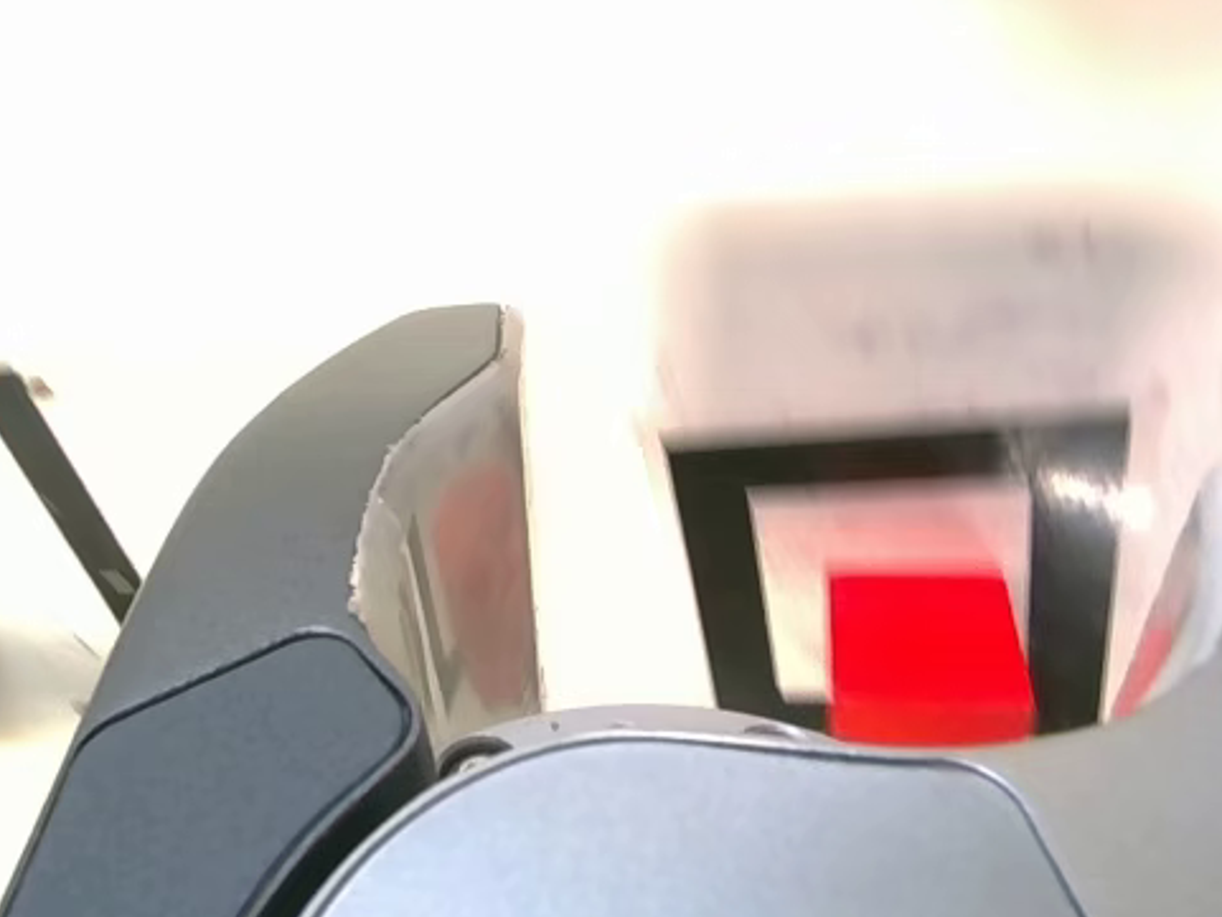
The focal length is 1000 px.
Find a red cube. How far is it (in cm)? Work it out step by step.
Location: (923, 656)
Edges: (829, 657), (1022, 657)
Span in pixels = 1022 - 829 = 193 px
Physical span ~ 4.0 cm
Distance = focal length * physical span / span in pixels = 1000 * 4.0 / 193 = 20.7 cm
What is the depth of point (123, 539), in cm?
30.1
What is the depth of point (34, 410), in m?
0.28
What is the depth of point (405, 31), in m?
0.20
